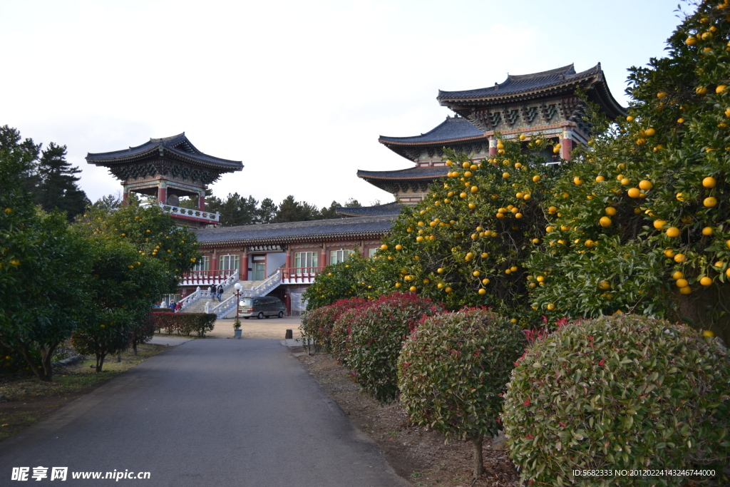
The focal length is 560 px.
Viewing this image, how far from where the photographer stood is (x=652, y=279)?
4340mm

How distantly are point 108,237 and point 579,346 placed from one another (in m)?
13.5

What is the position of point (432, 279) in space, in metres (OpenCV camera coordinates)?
(0.93, 0.49, 7.67)

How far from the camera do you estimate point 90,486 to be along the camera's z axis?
500 cm

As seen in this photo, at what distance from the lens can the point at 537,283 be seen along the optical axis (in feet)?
21.1

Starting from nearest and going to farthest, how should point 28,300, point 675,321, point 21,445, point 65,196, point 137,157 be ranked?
point 675,321, point 21,445, point 28,300, point 137,157, point 65,196

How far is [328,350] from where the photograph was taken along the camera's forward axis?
11938 millimetres

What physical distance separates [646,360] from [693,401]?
1.10 ft

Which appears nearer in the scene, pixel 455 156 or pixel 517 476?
pixel 517 476

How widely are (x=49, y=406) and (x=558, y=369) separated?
805cm

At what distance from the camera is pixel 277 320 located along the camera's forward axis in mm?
35406

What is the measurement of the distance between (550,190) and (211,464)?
4.75 metres

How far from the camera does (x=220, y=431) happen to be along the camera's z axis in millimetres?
7113

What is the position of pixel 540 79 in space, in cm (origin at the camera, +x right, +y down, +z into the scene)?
(926, -864, 2944)

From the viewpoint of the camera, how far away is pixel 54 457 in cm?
583

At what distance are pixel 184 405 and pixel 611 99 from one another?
21.3 metres

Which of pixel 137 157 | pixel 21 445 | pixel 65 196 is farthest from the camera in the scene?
pixel 65 196

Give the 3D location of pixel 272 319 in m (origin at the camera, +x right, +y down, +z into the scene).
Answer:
(-5.97, 4.93, 36.09)

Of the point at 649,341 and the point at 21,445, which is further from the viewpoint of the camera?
the point at 21,445

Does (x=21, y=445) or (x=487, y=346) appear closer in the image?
(x=487, y=346)

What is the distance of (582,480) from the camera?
3.40 m

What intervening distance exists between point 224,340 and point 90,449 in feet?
54.7

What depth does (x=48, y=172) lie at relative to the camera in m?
53.3
